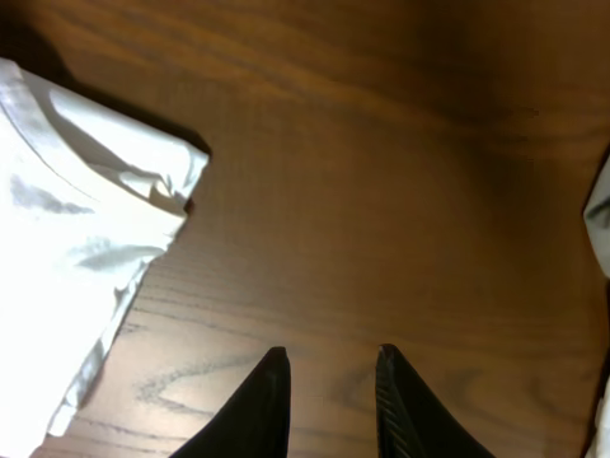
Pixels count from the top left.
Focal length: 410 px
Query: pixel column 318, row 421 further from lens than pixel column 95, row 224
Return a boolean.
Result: True
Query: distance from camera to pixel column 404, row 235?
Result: Roughly 12.5 in from the viewpoint.
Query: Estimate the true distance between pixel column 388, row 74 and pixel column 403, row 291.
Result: They're about 6.6 in apart.
